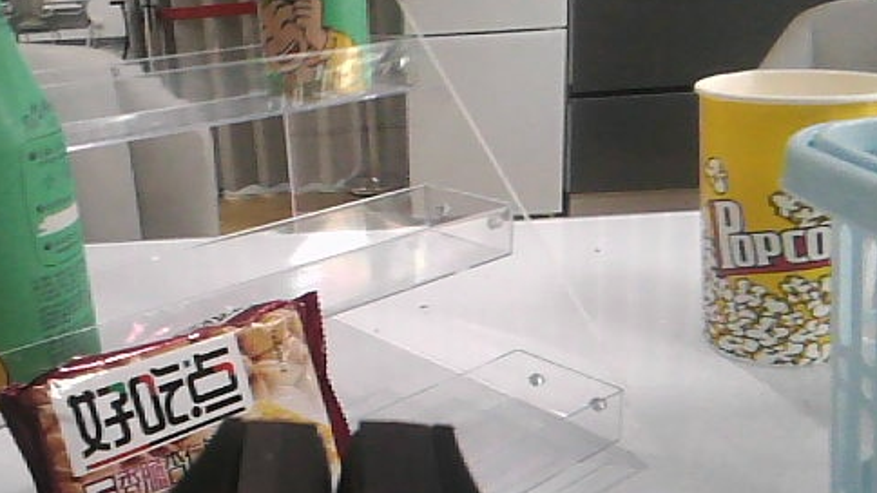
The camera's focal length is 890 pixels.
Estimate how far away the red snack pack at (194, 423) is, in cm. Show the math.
Physical span ≈ 13.0 cm
Endpoints: (33, 480), (327, 377)
Span in the image = sqrt((327 - 33)^2 + (480 - 377)^2) = 312 px
Depth = focal length * physical span / span in the image = 890 * 13.0 / 312 = 37.1 cm
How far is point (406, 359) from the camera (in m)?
0.630
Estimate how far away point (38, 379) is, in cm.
33.7
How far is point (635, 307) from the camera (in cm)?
69.1
